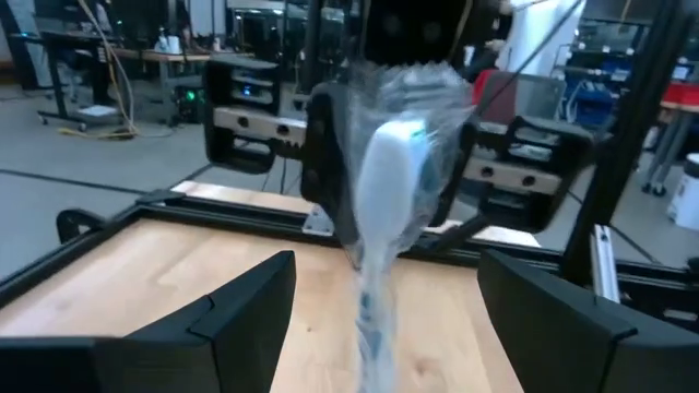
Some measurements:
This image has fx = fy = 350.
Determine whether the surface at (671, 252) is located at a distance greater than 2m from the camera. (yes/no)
yes
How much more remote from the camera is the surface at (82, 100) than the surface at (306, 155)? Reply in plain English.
by 4.207m
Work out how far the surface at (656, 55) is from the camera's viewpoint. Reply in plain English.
Maybe 0.437m.
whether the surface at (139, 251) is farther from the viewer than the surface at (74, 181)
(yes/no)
no
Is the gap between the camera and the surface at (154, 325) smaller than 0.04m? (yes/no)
no
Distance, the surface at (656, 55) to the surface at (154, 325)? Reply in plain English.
It comes to 0.595m.
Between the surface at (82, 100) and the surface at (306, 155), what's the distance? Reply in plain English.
approx 5.511m
